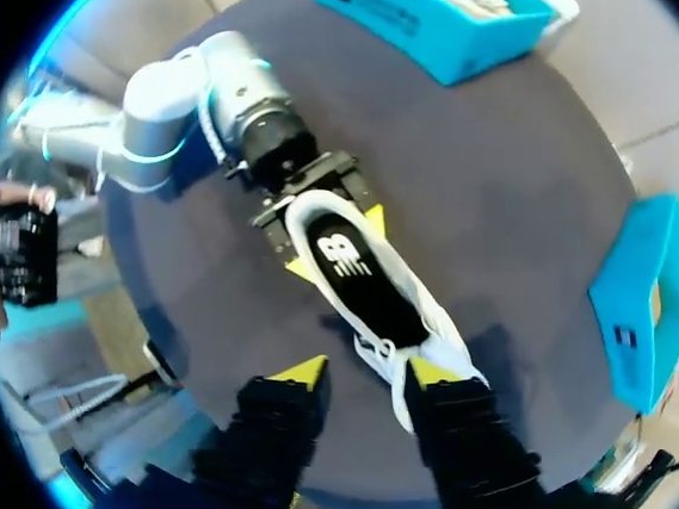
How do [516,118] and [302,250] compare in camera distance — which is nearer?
[302,250]

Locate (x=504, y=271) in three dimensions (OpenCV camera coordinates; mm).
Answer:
(220, 21, 286)

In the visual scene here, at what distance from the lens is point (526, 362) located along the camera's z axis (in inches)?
10.85

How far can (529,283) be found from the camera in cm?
28.0

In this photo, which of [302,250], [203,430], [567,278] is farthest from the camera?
[203,430]

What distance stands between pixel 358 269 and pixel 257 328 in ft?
0.541

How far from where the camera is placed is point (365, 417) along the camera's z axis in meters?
0.300

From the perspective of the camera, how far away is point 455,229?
29.5 centimetres

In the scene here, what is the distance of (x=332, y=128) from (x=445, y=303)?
27.8 cm

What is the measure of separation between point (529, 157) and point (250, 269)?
0.442 m

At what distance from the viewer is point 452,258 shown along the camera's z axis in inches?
11.59

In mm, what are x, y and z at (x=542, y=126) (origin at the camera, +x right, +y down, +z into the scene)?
(333, -226, 280)

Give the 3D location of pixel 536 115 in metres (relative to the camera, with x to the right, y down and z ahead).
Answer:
(0.326, -0.250, 0.281)

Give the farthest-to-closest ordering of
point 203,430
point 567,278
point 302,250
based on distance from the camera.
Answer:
1. point 203,430
2. point 567,278
3. point 302,250

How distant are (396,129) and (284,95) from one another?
0.507ft

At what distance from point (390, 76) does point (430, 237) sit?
0.838 feet

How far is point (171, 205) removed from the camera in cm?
33.9

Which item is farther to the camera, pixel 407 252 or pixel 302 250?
pixel 407 252

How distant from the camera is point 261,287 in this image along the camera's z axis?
319 millimetres

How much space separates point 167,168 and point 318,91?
0.242 metres

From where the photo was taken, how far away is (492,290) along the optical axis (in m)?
0.287

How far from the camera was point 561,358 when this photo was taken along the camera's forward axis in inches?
10.49

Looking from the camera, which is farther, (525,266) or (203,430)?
(203,430)
